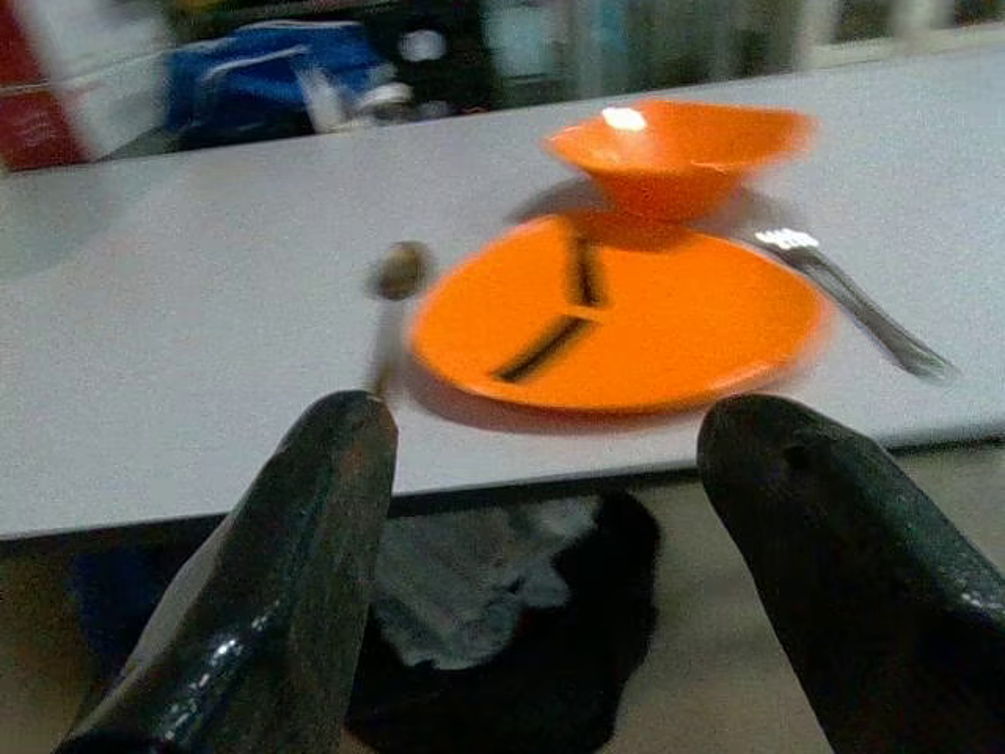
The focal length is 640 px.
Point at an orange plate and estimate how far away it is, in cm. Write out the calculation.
Location: (525, 349)
Edge pixels: (420, 311), (828, 311)
Span in the image = 828 − 420 = 408 px
Real span ≈ 22.5 cm
Distance = focal length × real span ÷ span in the image = 640 × 22.5 ÷ 408 = 35.3 cm
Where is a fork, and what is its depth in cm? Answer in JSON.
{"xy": [793, 247], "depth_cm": 42.4}
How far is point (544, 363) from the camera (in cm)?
34.3
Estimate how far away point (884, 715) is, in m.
0.064
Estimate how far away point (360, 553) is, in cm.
7.7
